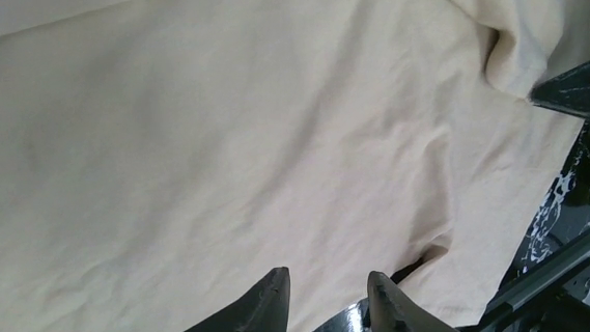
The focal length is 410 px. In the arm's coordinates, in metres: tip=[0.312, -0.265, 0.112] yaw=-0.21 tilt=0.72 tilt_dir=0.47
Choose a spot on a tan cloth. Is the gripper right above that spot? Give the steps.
Tan cloth: at (211, 131)
Where the gripper would land: (230, 196)
Error right in the picture ≈ -0.007 m
Error up in the picture ≈ 0.037 m
Picture right, in the arm's axes = (cos(yaw), sin(yaw)) = (cos(-0.21), sin(-0.21)) = (0.978, -0.208)
Picture up, in the arm's axes = (-sin(yaw), cos(yaw)) = (0.208, 0.978)
Move = error right × picture right + error up × picture up = -0.007 × (0.978, -0.208) + 0.037 × (0.208, 0.978) = (0.001, 0.038) m
New position = tip + move = (0.312, -0.265) + (0.001, 0.038) = (0.313, -0.227) m
Length of the move = √(0.001² + 0.038²) = 0.038 m
Lined up (within 0.02 m)? 0.038 ≥ 0.02, so no
